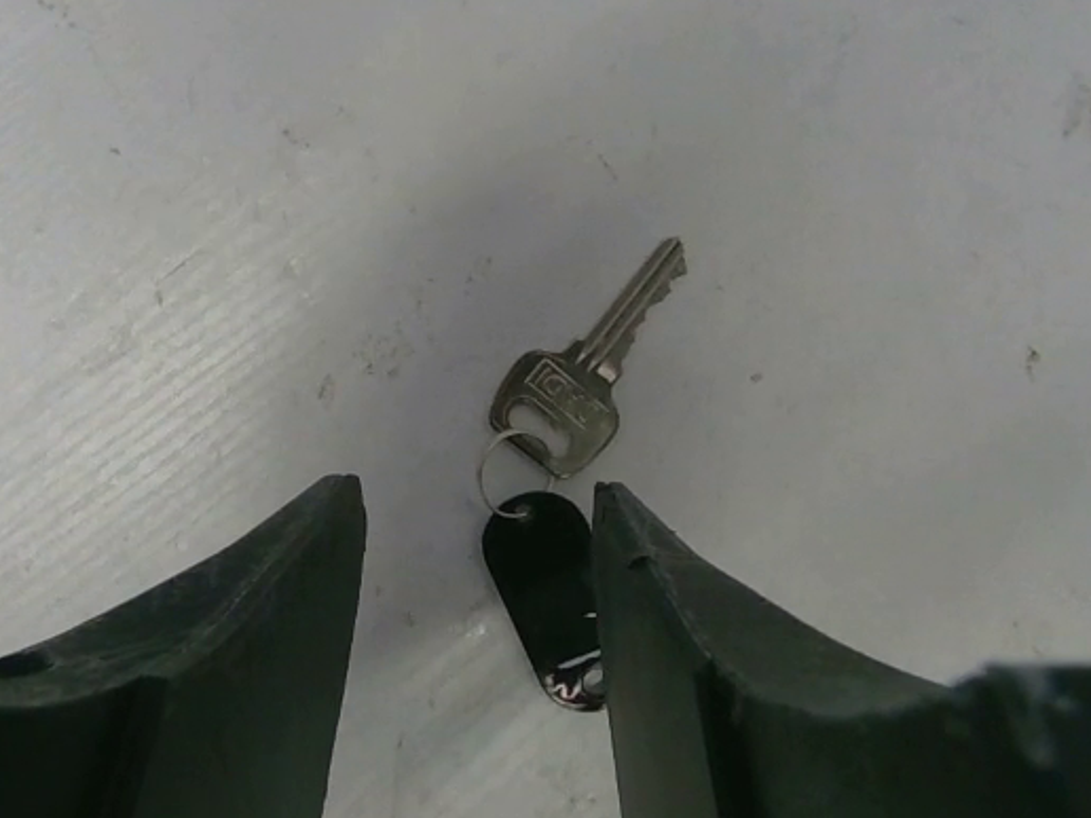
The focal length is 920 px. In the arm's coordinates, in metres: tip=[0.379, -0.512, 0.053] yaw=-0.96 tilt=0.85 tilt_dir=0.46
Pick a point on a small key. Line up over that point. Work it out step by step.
Small key: pixel (559, 383)
Spot straight below the gripper: (455, 470)
Offset right in the image ≈ 0.020 m
Offset up in the image ≈ 0.018 m
Image right, in the arm's axes = (cos(yaw), sin(yaw)) = (cos(-0.96), sin(-0.96)) = (0.574, -0.819)
Image up, in the arm's axes = (-sin(yaw), cos(yaw)) = (0.819, 0.574)
Move = offset right · image right + offset up · image up = 0.020 · (0.574, -0.819) + 0.018 · (0.819, 0.574) = (0.026, -0.006) m
New position = tip + move = (0.379, -0.512) + (0.026, -0.006) = (0.405, -0.518) m
Distance to move = √(0.026² + (-0.006)²) = 0.027 m
Already lined up (within 0.02 m)? 0.027 ≥ 0.02, so no
